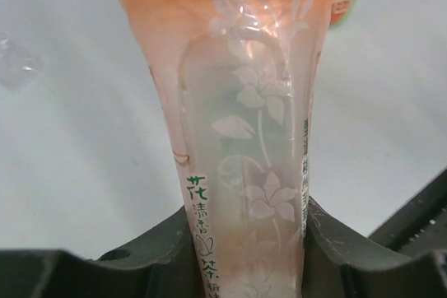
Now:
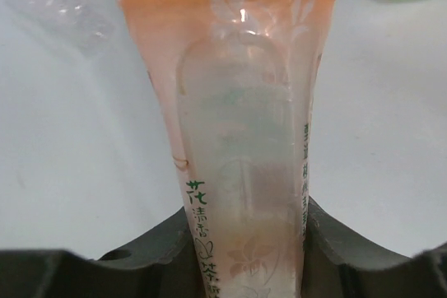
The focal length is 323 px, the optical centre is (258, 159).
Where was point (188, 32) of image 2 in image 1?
moved
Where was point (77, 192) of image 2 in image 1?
[11, 232]
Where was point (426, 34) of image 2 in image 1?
[337, 57]
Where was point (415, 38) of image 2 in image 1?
[328, 60]
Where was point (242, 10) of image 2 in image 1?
moved
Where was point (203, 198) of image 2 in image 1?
moved
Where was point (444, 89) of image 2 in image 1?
[356, 100]
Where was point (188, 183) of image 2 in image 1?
moved
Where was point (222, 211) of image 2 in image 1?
moved
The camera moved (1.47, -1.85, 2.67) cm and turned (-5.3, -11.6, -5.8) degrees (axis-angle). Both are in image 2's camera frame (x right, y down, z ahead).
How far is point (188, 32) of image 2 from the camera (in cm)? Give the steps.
Match in image 1: it moved, so can't triangulate
Estimated depth ≈ 7.0 cm
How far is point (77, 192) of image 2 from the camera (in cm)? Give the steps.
Match in image 1: (11, 232)
Lens distortion: small
With the camera's turn undone = (11, 232) rotated by (5.3, 11.6, 5.8) degrees = (100, 176)
Parallax in x = 100 − 77 = 23 px
Pixels from centre = 100 − 258 = -158 px
Depth = (focal length × move right − pixels from centre × move ahead) / parallax = (323 × 1.47 − (-158) × 2.67) / 23 = (474.81 − (-421.86)) / 23 = 896.67 / 23 = 39.0 cm
